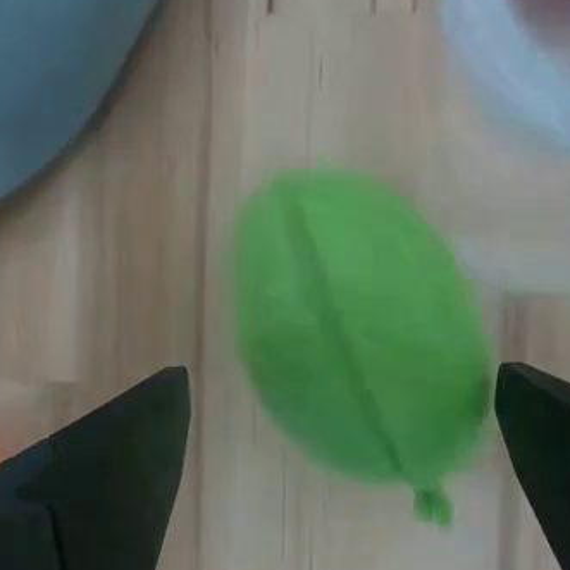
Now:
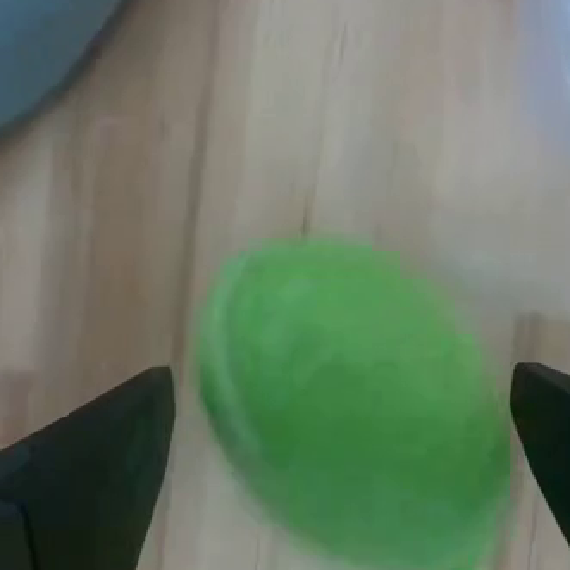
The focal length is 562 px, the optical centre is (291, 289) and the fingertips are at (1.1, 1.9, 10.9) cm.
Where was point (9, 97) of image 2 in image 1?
[41, 146]
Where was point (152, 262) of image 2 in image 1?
[171, 276]
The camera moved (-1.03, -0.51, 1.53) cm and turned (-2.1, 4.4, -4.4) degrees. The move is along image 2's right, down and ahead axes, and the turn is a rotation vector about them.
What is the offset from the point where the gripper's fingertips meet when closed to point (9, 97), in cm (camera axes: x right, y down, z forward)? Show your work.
Match in image 1: (41, 146)
Lens distortion: small
With the camera's turn undone = (41, 146) rotated by (2.1, -4.4, 4.4) degrees = (-2, 96)
Parallax in x = -2 - 9 = -11 px
Pixels from centre = -2 - 291 = -293 px
Depth = (focal length · move right - pixels from centre · move ahead) / parallax = (562 · (-1.03) - (-293) · 1.53) / (-11) = (-578.86 - (-448.29)) / (-11) = -130.57 / (-11) = 11.9 cm
Right of the camera = (x - centre x) · depth / focal length = (9 - 291) · 11.9 / 562 = -6.0 cm
Down from the camera = (y - centre y) · depth / focal length = (97 - 289) · 11.9 / 562 = -4.1 cm
Offset = (right, down, depth) - fingertips = (-6.0, -4.1, 11.9) - (1.1, 1.9, 10.9) = (-7.1, -6.0, 1.0) cm
Would closing now pinch that exact spot? no
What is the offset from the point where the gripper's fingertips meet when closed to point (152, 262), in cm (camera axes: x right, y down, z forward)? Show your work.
Match in image 1: (171, 276)
Lens distortion: small
With the camera's turn undone = (171, 276) rotated by (2.1, -4.4, 4.4) degrees = (127, 244)
Parallax in x = 127 - 152 = -25 px
Pixels from centre = 127 - 291 = -164 px
Depth = (focal length · move right - pixels from centre · move ahead) / parallax = (562 · (-1.03) - (-164) · 1.53) / (-25) = (-578.86 - (-250.92)) / (-25) = -327.94 / (-25) = 13.1 cm
Right of the camera = (x - centre x) · depth / focal length = (152 - 291) · 13.1 / 562 = -3.2 cm
Down from the camera = (y - centre y) · depth / focal length = (262 - 289) · 13.1 / 562 = -0.6 cm
Offset = (right, down, depth) - fingertips = (-3.2, -0.6, 13.1) - (1.1, 1.9, 10.9) = (-4.3, -2.5, 2.2) cm
Would closing now pinch that exact spot? no
